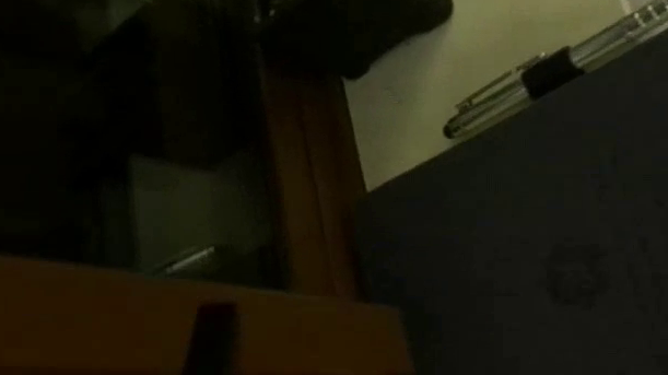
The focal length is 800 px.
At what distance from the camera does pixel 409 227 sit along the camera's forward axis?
353 millimetres

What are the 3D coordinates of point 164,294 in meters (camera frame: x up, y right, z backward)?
(-0.030, -0.047, -0.221)

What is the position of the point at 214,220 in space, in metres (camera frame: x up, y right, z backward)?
(-0.016, -0.059, -0.392)

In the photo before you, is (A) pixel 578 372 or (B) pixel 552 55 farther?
(B) pixel 552 55

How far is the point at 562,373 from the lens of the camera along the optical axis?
0.295 m

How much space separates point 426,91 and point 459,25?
0.105ft

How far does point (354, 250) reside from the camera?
37.5 centimetres

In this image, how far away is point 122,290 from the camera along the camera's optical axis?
211 mm

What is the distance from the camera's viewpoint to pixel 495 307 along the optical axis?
317 millimetres

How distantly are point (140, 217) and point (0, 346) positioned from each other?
22.7 centimetres

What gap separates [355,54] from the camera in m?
0.387

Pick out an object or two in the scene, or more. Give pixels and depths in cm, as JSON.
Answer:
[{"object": "pen", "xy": [618, 34], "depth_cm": 30.5}]

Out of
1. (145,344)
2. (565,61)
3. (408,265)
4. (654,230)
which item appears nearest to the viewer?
(145,344)

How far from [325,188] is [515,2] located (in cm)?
11.7

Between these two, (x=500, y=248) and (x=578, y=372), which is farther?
(x=500, y=248)

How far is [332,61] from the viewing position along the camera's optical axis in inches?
15.35

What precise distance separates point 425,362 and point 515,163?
90 mm

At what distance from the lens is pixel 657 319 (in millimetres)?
276
